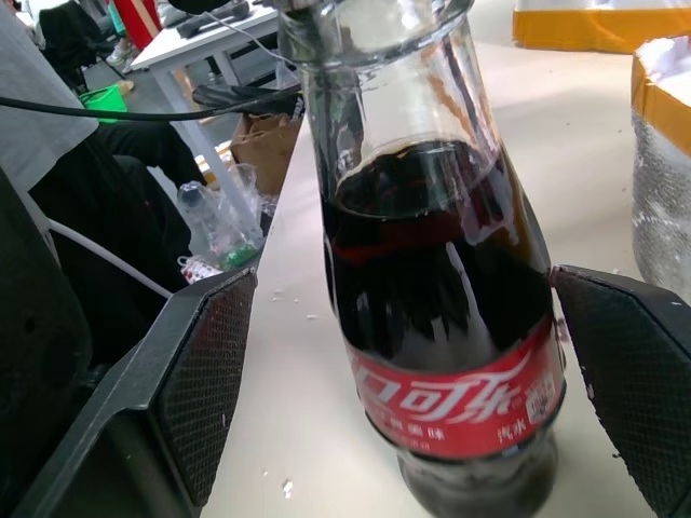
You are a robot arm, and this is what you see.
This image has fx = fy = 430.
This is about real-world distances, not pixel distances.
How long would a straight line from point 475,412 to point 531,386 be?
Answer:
0.5 in
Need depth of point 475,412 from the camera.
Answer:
3.6 in
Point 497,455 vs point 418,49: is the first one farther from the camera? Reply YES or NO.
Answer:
YES
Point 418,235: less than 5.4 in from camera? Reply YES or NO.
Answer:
YES
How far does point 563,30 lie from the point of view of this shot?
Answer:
15.7 in
